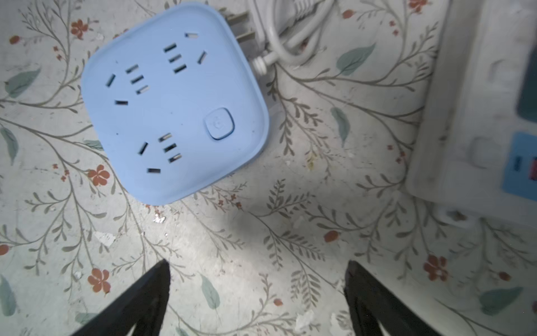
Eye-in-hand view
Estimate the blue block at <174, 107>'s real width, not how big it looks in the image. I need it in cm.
I'd put it at 9.7 cm.
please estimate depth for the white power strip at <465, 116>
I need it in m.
I'd say 0.108 m.
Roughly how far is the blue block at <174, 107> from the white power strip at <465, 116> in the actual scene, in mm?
Looks like 168 mm.
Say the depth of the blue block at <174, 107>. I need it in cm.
That's 11.1 cm.
